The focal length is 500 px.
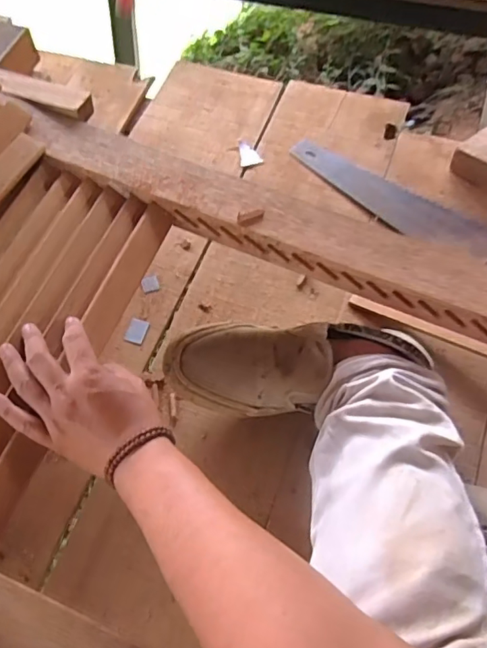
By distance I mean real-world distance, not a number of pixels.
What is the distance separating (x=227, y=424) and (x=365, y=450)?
183 mm

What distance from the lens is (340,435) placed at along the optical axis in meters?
0.473

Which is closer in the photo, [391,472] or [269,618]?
[269,618]

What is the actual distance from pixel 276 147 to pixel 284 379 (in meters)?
0.437

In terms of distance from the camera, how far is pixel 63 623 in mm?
308

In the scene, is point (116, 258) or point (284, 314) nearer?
point (116, 258)

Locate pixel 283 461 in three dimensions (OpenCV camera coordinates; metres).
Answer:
(0.041, 0.157, 0.558)

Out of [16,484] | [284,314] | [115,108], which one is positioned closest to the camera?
[16,484]

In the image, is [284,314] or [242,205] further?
[284,314]

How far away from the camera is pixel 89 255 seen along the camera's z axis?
498mm

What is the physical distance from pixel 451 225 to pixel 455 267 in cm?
24.1

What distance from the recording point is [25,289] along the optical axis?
0.457m

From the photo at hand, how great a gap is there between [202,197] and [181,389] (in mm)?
199

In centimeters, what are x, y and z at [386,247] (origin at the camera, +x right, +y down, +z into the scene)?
(13.2, -6.9, 54.2)

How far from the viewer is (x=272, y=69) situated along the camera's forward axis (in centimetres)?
240.5

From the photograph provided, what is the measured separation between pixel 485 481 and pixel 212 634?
1.423 ft

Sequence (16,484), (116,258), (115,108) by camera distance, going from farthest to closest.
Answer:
(115,108) > (116,258) > (16,484)

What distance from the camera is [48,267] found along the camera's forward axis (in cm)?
47.7

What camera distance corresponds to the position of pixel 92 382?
381mm

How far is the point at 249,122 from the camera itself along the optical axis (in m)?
0.856

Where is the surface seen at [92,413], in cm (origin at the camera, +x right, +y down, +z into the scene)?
(-12.2, 7.2, 37.7)

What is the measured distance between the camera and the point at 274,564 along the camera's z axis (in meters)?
0.261

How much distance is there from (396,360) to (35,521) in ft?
1.337
